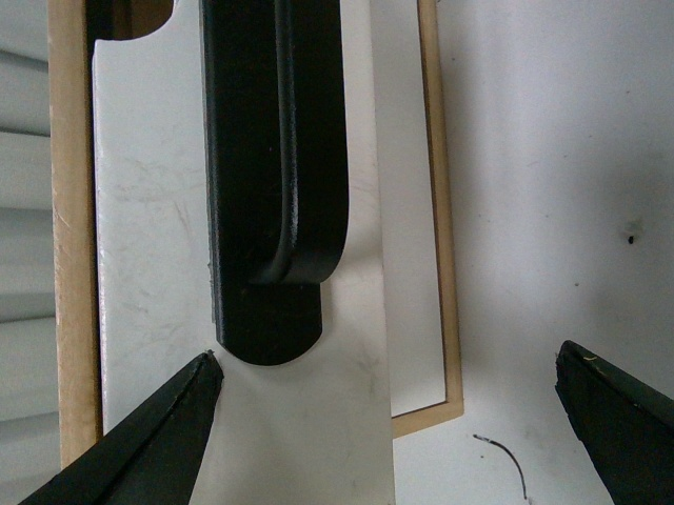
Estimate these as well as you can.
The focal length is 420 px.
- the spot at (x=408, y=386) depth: 24 centimetres.
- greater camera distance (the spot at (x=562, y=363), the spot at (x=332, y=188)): The spot at (x=562, y=363).
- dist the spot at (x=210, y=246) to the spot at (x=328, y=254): 3 centimetres.
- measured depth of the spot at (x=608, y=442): 9 centimetres.
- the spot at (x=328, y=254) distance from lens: 8 centimetres.
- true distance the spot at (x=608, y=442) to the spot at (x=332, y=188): 8 centimetres.
